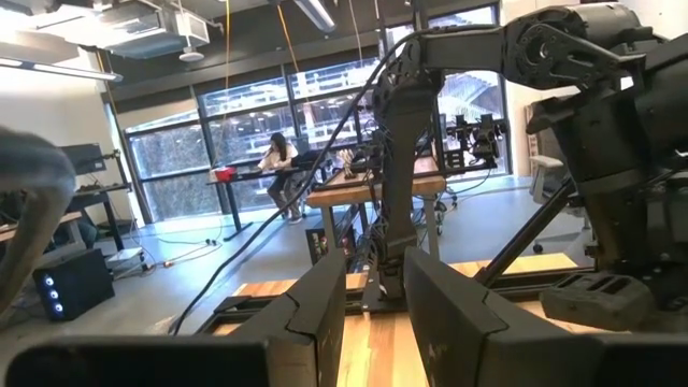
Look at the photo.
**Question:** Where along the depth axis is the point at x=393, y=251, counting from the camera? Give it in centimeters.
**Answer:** Maybe 60.0 cm.

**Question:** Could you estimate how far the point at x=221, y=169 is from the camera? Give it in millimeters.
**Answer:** Maybe 4577 mm.

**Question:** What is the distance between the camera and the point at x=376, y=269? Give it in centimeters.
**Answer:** Depth: 65.3 cm.

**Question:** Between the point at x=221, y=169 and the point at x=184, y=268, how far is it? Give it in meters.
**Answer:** The distance is about 1.410 m.

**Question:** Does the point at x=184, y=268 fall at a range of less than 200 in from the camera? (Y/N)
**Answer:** Y

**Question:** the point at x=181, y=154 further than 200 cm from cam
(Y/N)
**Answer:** Y

